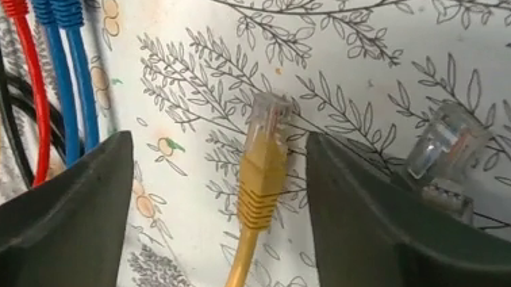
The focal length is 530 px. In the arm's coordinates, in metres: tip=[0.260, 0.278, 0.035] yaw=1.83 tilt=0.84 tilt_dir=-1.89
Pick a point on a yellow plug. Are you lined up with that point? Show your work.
Yellow plug: at (264, 160)
Spot straight below the gripper: (267, 117)
Offset right in the image ≈ 0.005 m
Offset up in the image ≈ -0.010 m
Image right, in the arm's axes = (cos(yaw), sin(yaw)) = (cos(1.83), sin(1.83)) = (-0.256, 0.967)
Image up, in the arm's axes = (-sin(yaw), cos(yaw)) = (-0.967, -0.256)
Move = offset right × image right + offset up × image up = 0.005 × (-0.256, 0.967) + (-0.010) × (-0.967, -0.256) = (0.008, 0.007) m
New position = tip + move = (0.260, 0.278) + (0.008, 0.007) = (0.268, 0.285) m
Length of the move = √(0.008² + 0.007²) = 0.011 m
Lined up (within 0.02 m)? 0.011 < 0.02, so yes
